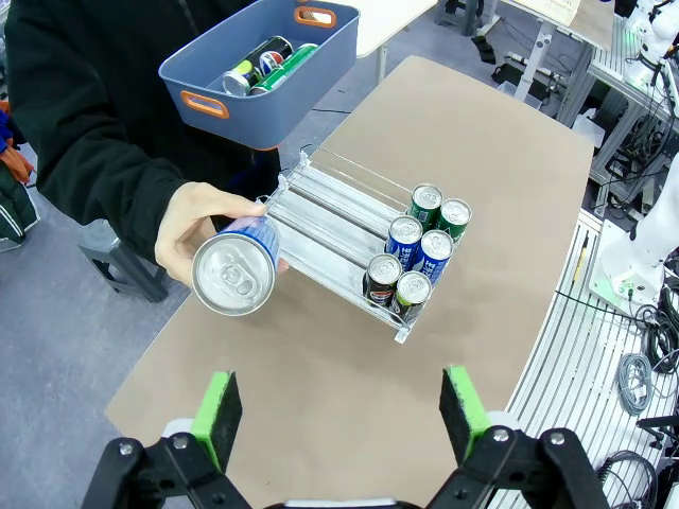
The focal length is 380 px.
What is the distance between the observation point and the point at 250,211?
35.6 cm

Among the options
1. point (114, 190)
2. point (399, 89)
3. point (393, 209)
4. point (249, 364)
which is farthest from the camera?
point (399, 89)

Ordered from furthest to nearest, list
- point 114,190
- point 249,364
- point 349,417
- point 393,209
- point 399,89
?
point 399,89, point 393,209, point 249,364, point 349,417, point 114,190

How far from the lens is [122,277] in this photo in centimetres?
163.4

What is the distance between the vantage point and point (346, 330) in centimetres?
65.6

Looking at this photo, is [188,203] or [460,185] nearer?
[188,203]

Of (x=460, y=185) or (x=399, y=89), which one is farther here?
(x=399, y=89)

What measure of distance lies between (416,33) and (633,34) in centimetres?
164.3

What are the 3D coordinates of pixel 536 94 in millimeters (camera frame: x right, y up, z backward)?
(1325, 1100, -2196)

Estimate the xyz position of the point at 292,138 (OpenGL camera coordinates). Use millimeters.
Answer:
(-274, 664, -2058)

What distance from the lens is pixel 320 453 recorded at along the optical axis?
0.56m

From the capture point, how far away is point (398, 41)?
251.0 centimetres

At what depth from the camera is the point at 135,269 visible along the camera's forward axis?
1.39m

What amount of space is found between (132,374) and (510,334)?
0.71m

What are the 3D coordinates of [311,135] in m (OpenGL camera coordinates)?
(-0.167, 0.682, -2.062)

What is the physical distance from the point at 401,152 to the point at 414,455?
62.3cm

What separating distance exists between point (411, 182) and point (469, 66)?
2.15m

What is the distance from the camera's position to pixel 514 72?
2.26 metres

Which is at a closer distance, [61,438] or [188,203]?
[188,203]

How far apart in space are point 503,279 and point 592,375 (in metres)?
0.36

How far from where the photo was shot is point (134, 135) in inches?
20.86

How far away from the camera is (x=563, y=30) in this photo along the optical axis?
264.2cm

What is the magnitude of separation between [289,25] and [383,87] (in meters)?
0.41
